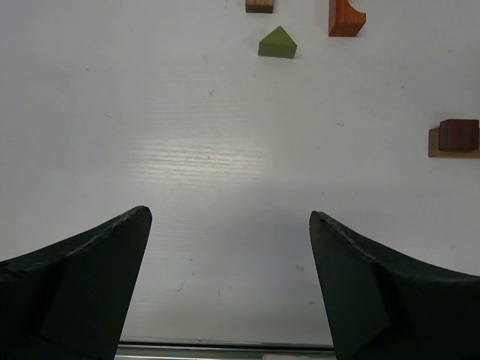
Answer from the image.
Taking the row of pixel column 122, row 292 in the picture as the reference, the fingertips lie above it.
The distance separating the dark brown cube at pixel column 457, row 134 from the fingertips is 0.26 m.
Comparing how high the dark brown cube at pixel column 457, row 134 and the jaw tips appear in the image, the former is higher.
